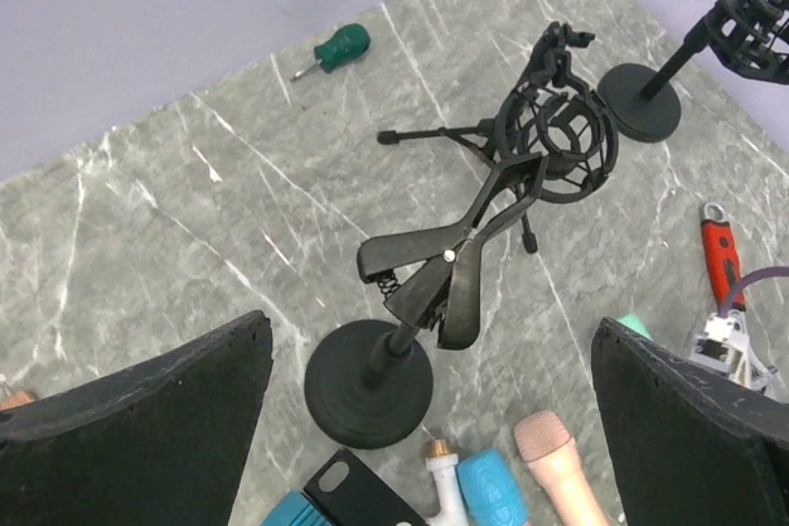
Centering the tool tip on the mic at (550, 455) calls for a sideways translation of 8.4 centimetres right.
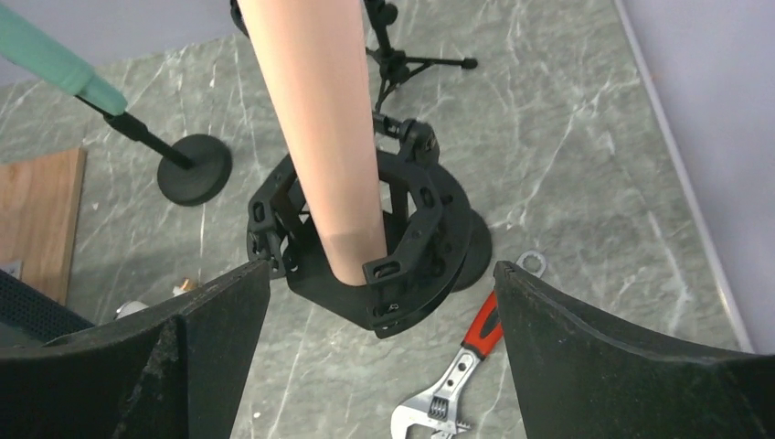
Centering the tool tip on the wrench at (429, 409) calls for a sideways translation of 4.1 centimetres right.
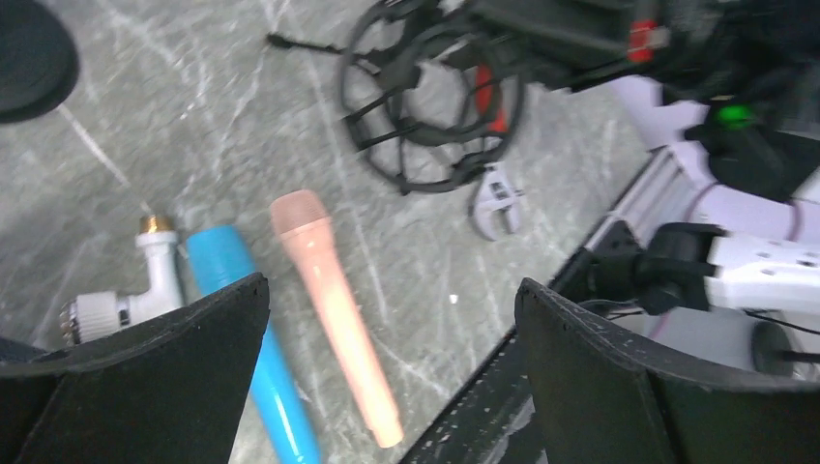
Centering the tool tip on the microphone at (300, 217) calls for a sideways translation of 8.3 centimetres left.
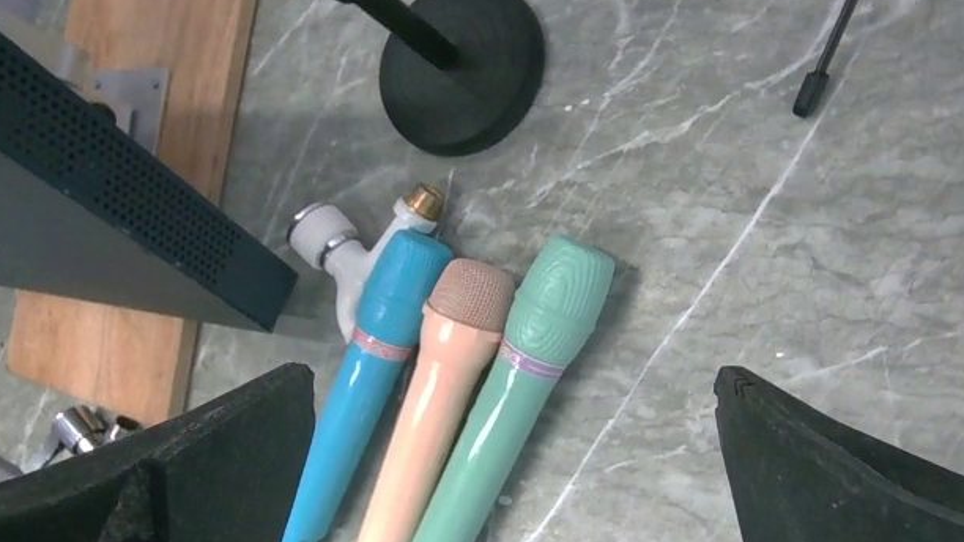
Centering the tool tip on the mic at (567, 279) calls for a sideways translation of 2.1 centimetres right.
